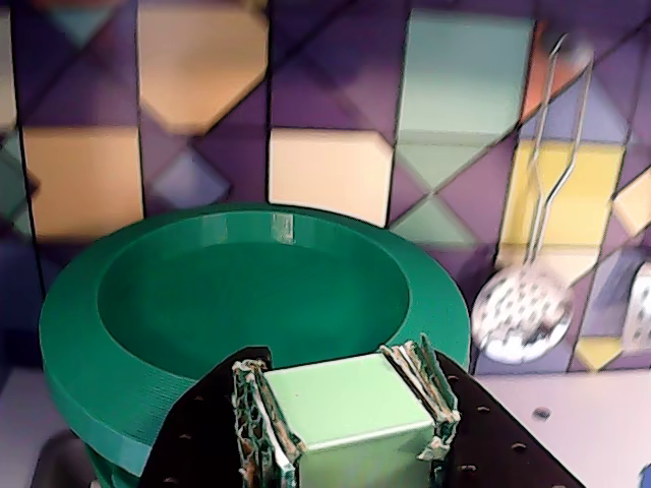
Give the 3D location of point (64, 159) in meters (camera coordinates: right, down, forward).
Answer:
(-0.136, -0.039, 0.312)

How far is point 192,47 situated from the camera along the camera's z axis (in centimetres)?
29.6

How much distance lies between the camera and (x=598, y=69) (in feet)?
1.051

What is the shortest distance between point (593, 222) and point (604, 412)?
113mm

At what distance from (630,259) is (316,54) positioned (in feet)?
0.693

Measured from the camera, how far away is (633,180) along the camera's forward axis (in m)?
0.350

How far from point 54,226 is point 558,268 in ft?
0.881

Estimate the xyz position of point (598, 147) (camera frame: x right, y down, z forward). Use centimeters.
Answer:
(12.9, -4.8, 33.9)

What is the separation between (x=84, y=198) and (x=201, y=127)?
0.227 feet

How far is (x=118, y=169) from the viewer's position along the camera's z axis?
316mm

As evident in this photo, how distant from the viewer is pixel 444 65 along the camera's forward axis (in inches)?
12.29

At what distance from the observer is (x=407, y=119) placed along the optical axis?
0.321 m

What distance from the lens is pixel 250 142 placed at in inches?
12.51

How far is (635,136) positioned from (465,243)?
0.343 ft

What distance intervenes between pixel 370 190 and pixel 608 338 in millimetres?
181

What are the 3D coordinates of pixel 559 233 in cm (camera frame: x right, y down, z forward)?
(11.5, -0.4, 35.9)

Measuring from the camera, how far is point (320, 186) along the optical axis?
33.2cm

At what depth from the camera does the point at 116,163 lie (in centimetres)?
31.5
